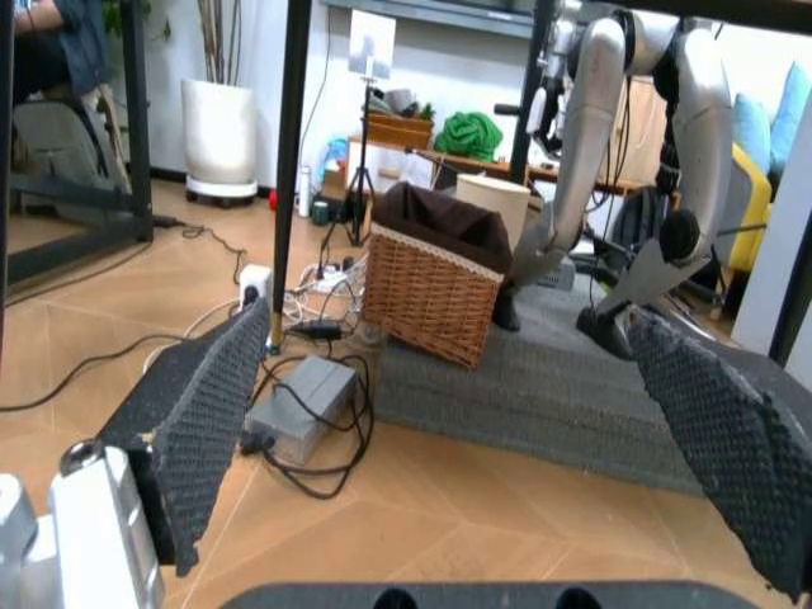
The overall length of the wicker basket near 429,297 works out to 29.2 cm.
